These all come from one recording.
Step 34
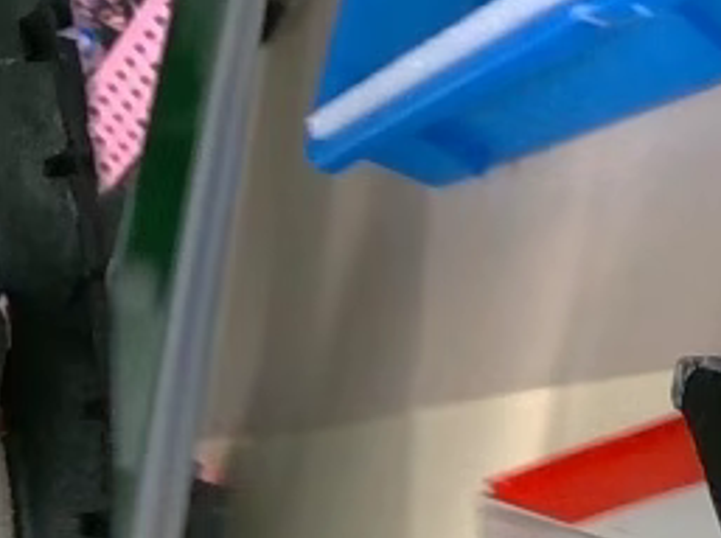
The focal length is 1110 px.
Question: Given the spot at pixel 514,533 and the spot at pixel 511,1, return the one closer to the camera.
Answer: The spot at pixel 514,533

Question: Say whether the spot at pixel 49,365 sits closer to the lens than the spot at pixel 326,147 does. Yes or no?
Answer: Yes

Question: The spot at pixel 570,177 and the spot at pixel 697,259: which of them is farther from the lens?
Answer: The spot at pixel 570,177

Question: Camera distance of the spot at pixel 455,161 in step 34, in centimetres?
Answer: 42.4 centimeters

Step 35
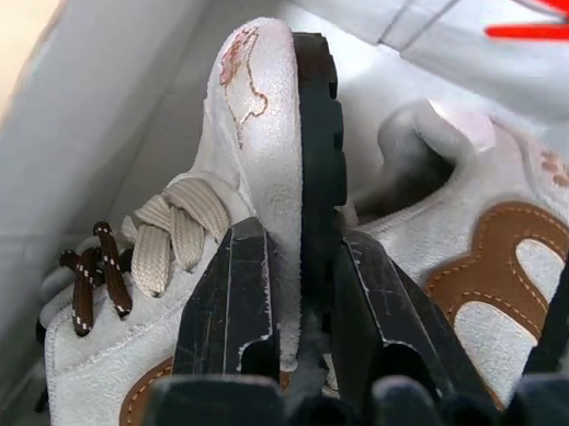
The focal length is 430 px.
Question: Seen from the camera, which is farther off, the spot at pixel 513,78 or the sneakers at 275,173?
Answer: The spot at pixel 513,78

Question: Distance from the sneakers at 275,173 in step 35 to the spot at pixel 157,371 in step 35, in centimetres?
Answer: 5.3 centimeters

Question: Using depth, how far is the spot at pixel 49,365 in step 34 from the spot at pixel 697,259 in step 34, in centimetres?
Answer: 25.0 centimeters

